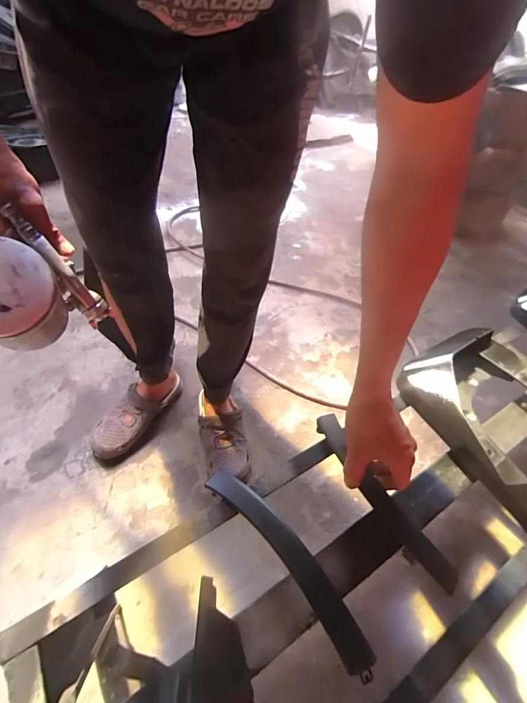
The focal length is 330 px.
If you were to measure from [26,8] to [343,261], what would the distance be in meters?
1.141

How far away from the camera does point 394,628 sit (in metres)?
0.627

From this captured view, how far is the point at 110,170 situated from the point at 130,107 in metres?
0.086

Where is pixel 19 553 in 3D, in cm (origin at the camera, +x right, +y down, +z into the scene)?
(-46.6, 38.6, 64.0)

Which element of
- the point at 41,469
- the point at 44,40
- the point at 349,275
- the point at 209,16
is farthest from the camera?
the point at 349,275

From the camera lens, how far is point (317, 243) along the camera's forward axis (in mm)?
1406

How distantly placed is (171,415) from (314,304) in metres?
0.620

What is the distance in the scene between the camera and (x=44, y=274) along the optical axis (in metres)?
0.268

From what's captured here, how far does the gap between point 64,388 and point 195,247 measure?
2.358ft

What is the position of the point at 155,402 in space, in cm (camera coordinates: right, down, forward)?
(-26.4, 12.6, 82.0)

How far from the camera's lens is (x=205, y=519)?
15.79 inches

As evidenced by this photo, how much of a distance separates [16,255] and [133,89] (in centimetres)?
32.4

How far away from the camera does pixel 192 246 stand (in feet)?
4.317

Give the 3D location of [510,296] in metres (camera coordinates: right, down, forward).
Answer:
(1.105, -0.246, 1.496)

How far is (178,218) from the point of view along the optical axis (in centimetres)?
147.1

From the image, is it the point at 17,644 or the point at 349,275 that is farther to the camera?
the point at 349,275

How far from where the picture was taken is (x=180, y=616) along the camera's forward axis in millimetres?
610

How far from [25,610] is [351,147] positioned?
239.5cm

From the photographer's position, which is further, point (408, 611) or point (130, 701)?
point (408, 611)

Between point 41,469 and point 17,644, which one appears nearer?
point 17,644

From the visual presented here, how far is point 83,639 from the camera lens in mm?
480

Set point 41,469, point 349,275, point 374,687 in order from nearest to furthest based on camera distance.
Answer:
point 374,687 < point 41,469 < point 349,275

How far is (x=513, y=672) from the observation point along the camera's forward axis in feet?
1.928
